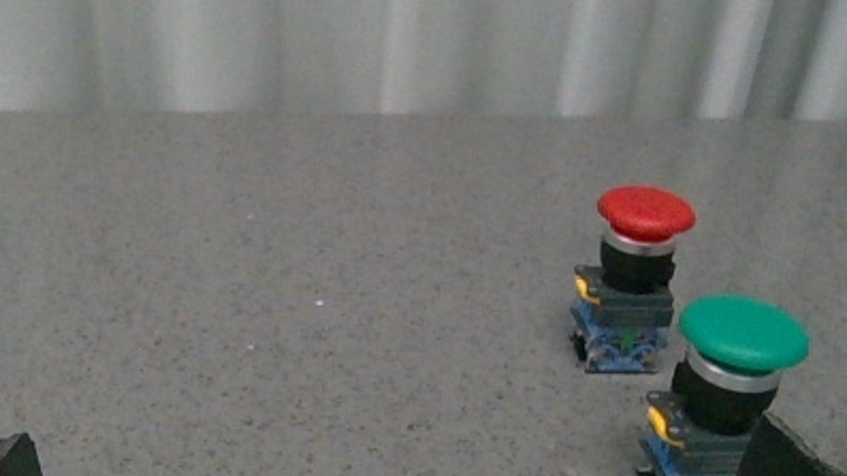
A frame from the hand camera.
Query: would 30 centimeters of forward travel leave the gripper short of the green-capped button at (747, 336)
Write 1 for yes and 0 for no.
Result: 0
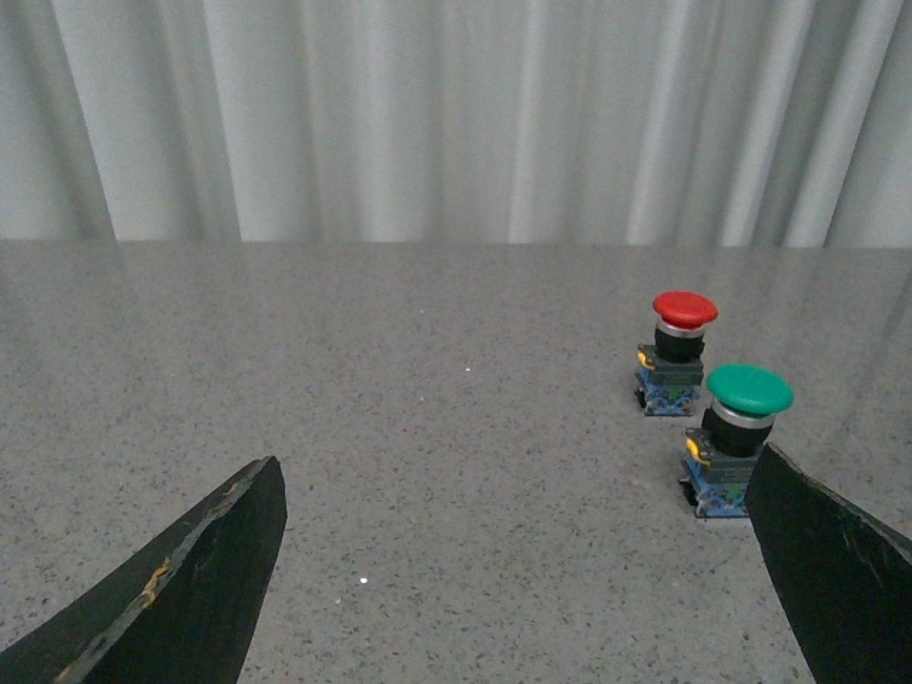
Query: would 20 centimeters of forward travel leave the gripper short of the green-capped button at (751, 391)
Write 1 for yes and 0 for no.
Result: 0
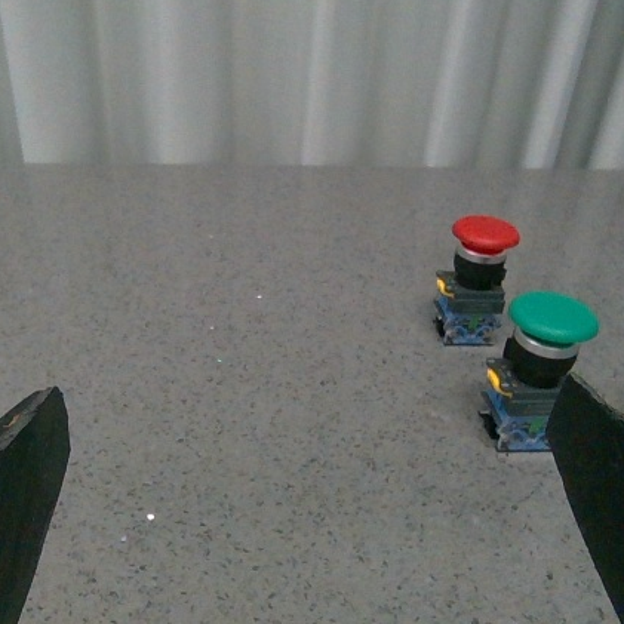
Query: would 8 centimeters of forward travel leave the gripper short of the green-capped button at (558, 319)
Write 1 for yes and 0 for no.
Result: 1
